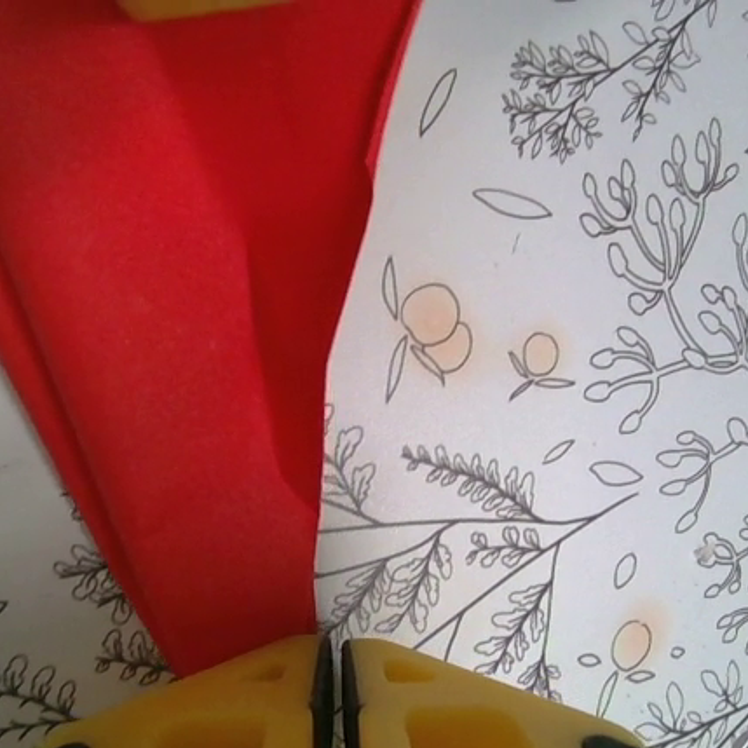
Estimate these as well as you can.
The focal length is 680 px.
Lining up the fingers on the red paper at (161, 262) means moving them 21 millimetres left and 54 millimetres up.
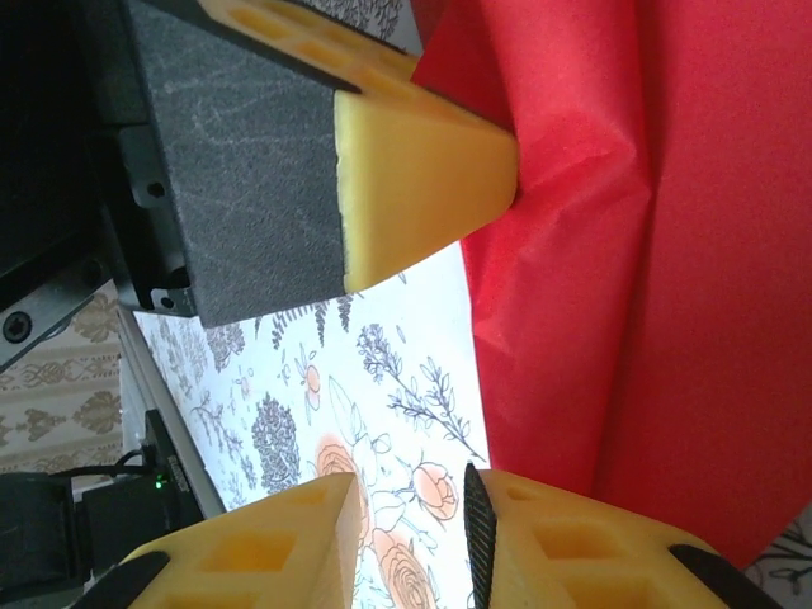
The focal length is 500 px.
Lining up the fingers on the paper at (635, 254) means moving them 37 millimetres right and 44 millimetres up.
